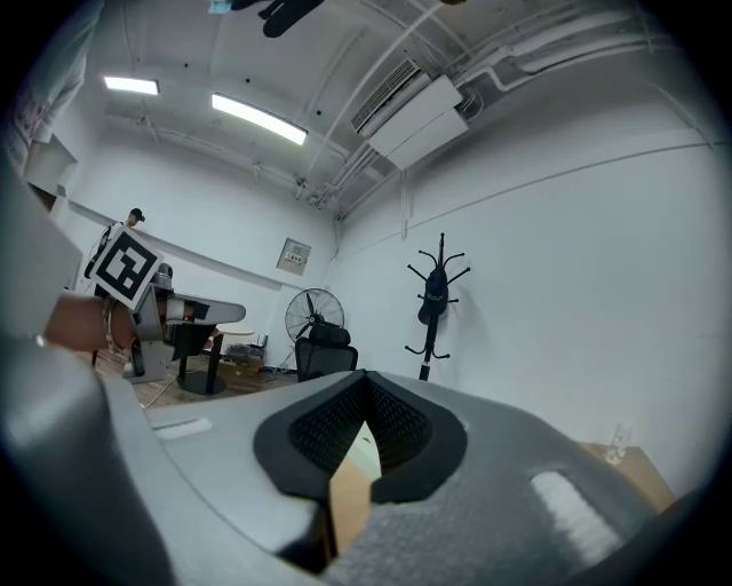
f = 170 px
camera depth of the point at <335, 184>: 2.33 metres.
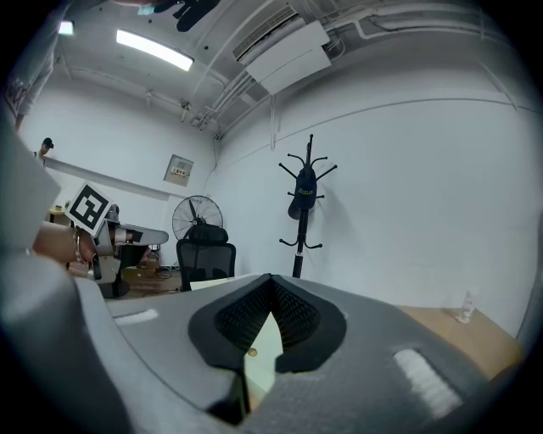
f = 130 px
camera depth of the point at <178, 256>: 0.80 metres.
